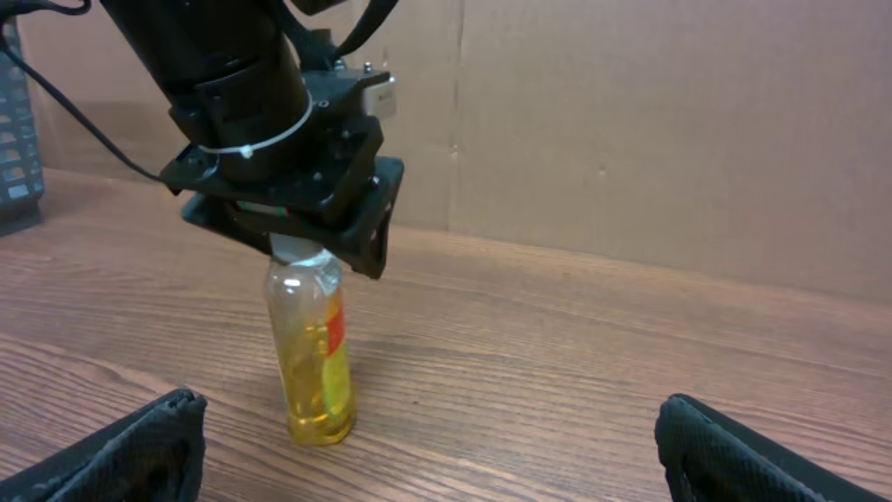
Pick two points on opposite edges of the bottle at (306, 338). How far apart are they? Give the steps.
Actual span ≈ 4.1 cm
Edge pixels: (275, 342), (343, 334)
Span in pixels = √((343 − 275)² + (342 − 334)²) = 68 px
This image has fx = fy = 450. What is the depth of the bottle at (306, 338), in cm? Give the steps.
Depth = focal length × actual span ÷ span in pixels = 450 × 4.1 ÷ 68 = 27.1 cm
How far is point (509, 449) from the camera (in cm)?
31.5
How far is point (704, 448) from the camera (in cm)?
7.9
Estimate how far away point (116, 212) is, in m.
0.65
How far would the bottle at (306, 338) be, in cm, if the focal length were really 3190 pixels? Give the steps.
Depth = focal length × actual span ÷ span in pixels = 3190 × 4.1 ÷ 68 = 192.3 cm
